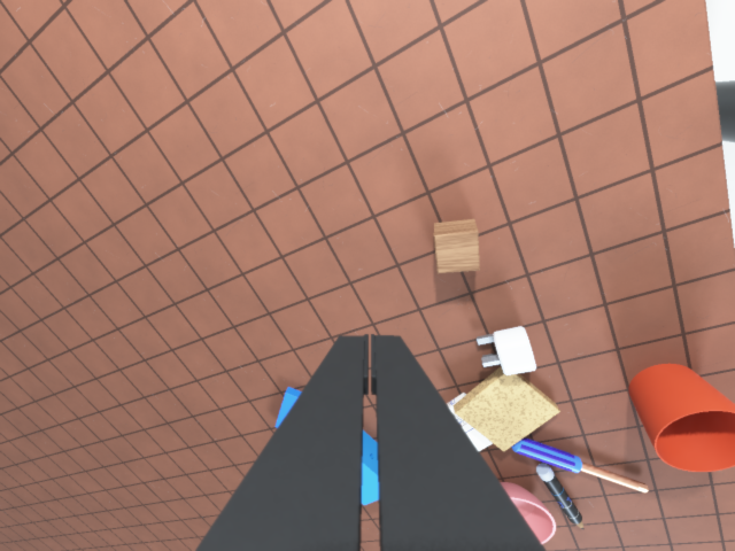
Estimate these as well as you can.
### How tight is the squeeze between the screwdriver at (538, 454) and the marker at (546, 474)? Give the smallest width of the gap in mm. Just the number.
10

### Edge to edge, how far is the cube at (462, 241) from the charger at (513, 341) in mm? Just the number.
72

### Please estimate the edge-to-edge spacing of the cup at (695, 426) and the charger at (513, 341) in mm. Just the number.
91

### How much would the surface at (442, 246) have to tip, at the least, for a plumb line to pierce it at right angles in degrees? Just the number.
1

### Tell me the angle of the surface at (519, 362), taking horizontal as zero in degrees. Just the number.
0

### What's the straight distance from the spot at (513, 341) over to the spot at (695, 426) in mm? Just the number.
177

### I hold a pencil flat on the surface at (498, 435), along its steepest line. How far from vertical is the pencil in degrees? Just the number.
82

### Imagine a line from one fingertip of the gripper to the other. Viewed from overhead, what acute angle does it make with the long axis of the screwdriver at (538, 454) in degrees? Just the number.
16

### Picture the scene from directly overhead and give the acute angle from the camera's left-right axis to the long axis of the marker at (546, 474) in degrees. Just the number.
55

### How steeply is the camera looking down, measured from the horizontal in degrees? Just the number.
62

